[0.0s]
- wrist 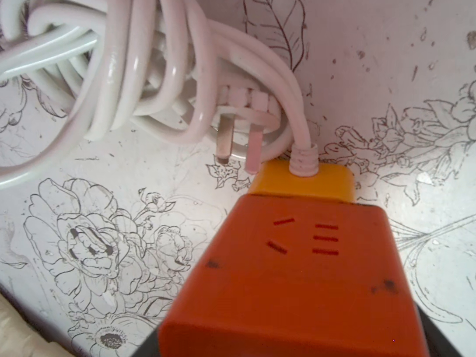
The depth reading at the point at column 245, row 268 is 3.5in.
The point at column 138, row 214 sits 8.1in from the camera.
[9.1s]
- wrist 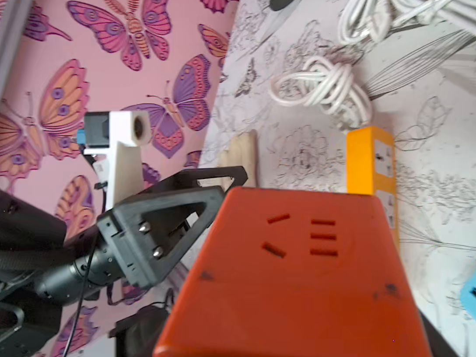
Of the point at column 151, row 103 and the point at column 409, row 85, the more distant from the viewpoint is the point at column 151, row 103.
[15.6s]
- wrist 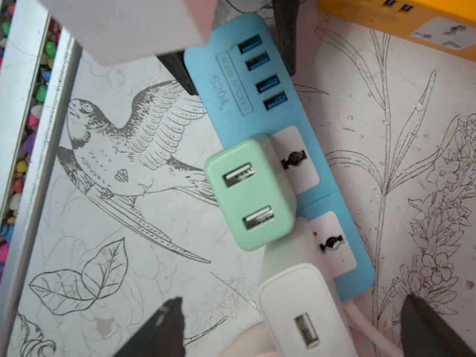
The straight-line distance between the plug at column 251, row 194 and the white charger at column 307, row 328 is 2.1in.
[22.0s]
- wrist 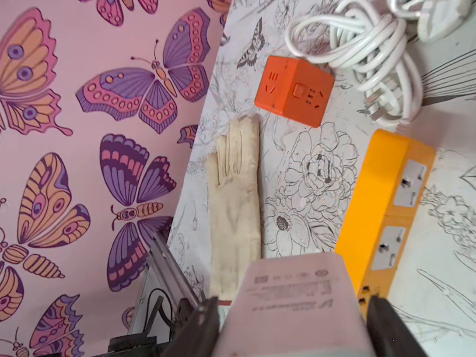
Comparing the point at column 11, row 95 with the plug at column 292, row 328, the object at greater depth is the point at column 11, row 95.
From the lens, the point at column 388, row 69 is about 8.8in away.
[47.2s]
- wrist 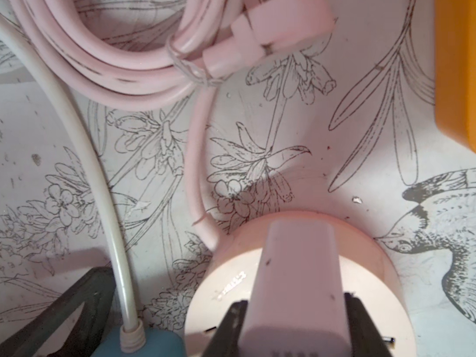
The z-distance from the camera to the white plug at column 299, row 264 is 3.7in.
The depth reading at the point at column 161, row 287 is 7.6in.
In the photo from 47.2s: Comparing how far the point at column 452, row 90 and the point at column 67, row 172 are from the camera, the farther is the point at column 67, row 172.
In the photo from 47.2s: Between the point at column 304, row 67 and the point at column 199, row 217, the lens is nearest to the point at column 304, row 67.
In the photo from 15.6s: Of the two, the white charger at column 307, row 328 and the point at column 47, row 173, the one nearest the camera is the white charger at column 307, row 328.
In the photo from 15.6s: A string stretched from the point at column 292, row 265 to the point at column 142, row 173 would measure 5.0in.
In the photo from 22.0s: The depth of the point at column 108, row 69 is 23.7in.
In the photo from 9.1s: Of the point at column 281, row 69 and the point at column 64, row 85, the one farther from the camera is the point at column 64, row 85.
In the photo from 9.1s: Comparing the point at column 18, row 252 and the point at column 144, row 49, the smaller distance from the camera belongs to the point at column 18, row 252.
